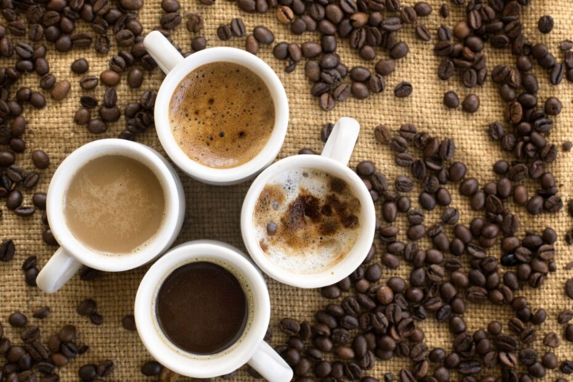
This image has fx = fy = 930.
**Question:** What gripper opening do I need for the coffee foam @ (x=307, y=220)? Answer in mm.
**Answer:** Best guess: 56 mm.

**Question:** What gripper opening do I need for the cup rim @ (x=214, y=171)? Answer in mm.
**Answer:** Best guess: 70 mm.

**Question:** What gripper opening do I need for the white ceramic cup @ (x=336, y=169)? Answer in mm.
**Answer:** Best guess: 67 mm.

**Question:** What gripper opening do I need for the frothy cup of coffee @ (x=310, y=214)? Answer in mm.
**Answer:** Best guess: 70 mm.

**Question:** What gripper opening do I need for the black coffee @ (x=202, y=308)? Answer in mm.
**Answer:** Best guess: 49 mm.

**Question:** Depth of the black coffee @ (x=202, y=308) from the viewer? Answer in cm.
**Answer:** That's 49.3 cm.

